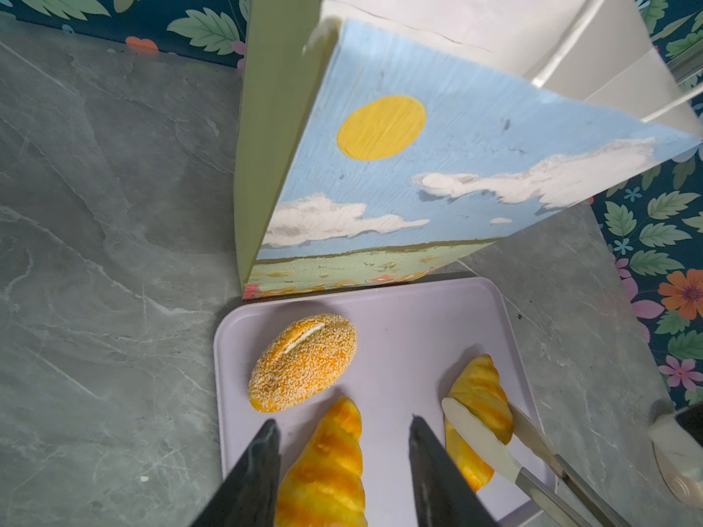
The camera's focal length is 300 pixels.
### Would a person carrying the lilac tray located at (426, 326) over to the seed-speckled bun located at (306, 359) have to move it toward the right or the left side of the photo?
Left.

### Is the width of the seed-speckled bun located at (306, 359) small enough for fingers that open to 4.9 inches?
Yes.

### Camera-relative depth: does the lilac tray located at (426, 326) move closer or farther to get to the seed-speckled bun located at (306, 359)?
Closer.

